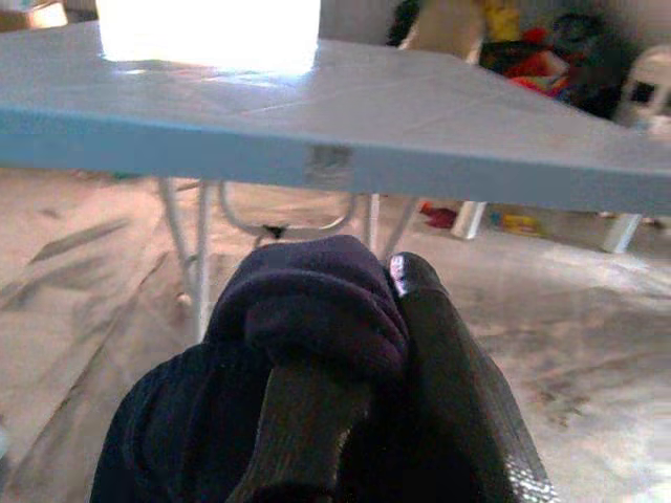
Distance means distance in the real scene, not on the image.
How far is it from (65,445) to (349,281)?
1016mm

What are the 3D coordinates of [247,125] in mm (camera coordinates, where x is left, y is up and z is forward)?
(62, 88, 306)

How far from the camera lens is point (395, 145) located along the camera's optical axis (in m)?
0.312

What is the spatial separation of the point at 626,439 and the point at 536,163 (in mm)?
995

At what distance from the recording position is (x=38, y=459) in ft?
2.672

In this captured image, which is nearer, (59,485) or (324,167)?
(324,167)

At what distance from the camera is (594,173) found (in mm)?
349

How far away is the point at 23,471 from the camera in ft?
2.613

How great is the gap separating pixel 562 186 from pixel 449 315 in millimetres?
336

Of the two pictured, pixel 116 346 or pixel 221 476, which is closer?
pixel 221 476

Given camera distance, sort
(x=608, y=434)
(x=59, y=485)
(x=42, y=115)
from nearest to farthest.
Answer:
(x=42, y=115), (x=59, y=485), (x=608, y=434)

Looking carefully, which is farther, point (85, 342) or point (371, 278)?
point (85, 342)

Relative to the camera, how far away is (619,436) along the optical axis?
1.008 m

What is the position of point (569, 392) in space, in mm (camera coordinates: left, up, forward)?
(-617, -379, 1104)

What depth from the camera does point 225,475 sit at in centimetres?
6.5

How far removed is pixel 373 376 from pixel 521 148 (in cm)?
35.3

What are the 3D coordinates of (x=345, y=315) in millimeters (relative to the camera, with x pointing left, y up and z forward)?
(-2, -10, 64)

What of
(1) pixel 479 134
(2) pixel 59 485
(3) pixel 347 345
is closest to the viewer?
(3) pixel 347 345

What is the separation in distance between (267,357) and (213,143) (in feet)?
0.838

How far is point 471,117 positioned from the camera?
1.421 feet

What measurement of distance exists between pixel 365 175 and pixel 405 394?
267mm

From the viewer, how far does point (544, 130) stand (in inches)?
17.02

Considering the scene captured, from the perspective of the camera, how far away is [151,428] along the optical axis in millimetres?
75
